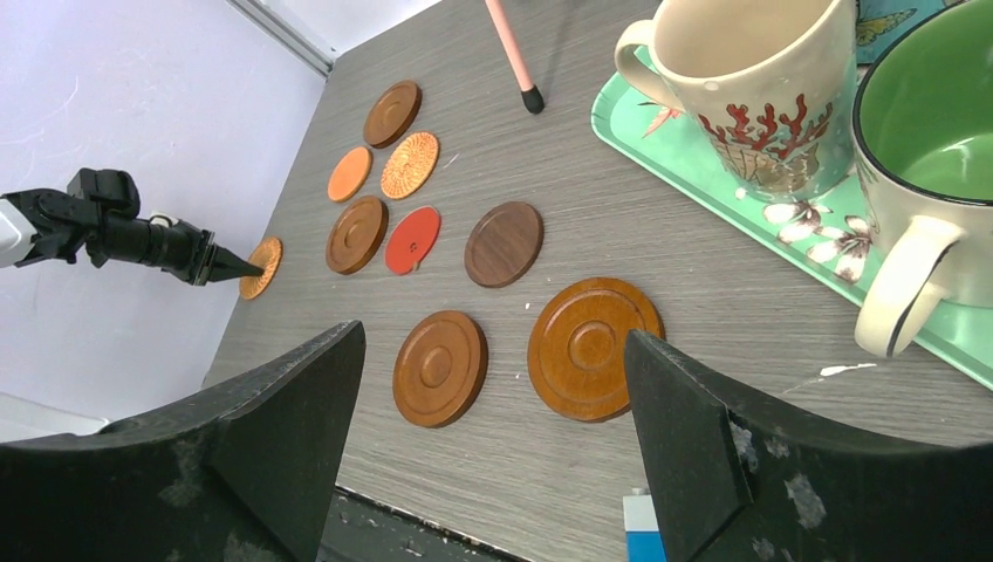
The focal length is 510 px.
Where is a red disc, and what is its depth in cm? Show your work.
Position in the image: (415, 234)
Edges: (391, 271), (433, 208)
Size in the image = √((433 - 391)² + (271 - 208)²) = 76 px
Real size ≈ 8.6 cm
Distance from the camera = focal length × real size / size in the image = 510 × 8.6 / 76 = 57.7 cm
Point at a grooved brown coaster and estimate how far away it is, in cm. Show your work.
Position in the image: (508, 233)
Edges: (473, 281), (534, 209)
Size in the image = √((534 - 473)² + (281 - 209)²) = 94 px
Real size ≈ 9.0 cm
Distance from the camera = focal length × real size / size in the image = 510 × 9.0 / 94 = 48.8 cm
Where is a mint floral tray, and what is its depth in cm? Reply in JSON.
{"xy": [815, 231], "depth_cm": 31.8}
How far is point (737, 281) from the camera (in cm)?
34.0
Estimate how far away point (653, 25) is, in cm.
27.8
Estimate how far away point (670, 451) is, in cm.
10.9
